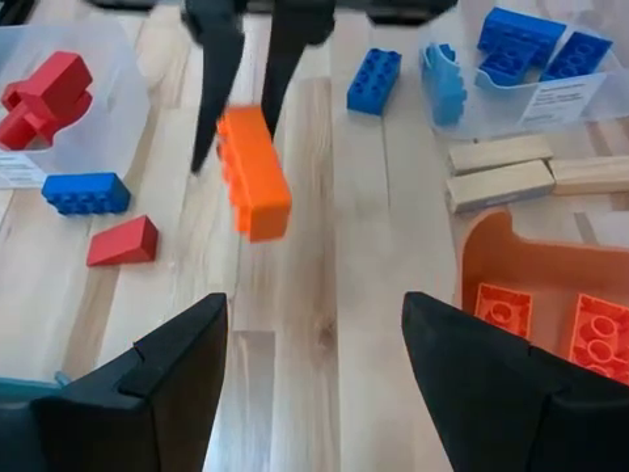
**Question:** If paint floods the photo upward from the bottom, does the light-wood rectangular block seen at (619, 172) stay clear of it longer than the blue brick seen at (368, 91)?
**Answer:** No

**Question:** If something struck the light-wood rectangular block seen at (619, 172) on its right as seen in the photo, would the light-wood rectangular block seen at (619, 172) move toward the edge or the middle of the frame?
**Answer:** The middle

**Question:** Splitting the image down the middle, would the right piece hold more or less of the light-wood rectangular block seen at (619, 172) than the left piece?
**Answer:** More

